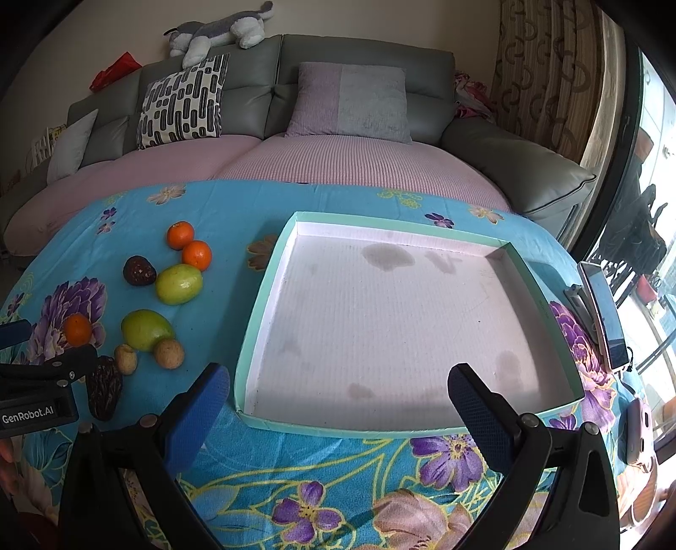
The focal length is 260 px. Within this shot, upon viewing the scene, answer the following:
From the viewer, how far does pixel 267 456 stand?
13.9cm

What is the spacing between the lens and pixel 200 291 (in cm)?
23.7

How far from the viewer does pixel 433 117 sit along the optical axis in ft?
2.655

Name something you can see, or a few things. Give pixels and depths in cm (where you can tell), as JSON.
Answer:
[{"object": "grey sofa", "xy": [506, 169], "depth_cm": 53.3}, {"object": "plush toy", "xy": [219, 29]}, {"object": "phone", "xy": [603, 312]}, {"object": "shallow box", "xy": [521, 300], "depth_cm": 25.4}]

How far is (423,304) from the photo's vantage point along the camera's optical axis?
0.795ft

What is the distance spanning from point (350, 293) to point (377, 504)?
0.595 ft

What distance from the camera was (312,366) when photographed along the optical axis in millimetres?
190

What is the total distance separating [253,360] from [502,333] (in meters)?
0.233

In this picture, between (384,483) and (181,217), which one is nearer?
(384,483)

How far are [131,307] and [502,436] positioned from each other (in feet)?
1.012

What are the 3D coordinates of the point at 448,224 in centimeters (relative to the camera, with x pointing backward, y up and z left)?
(-36.4, 10.2, -17.3)

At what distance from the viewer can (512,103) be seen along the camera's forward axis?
804 mm

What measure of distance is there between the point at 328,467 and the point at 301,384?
6.4 cm

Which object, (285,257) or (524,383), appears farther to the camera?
(285,257)

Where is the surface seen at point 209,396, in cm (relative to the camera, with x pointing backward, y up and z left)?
(-8.3, -3.9, 4.8)

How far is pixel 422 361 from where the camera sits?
0.649ft

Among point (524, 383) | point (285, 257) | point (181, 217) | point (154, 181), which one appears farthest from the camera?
point (154, 181)

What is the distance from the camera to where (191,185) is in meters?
0.413
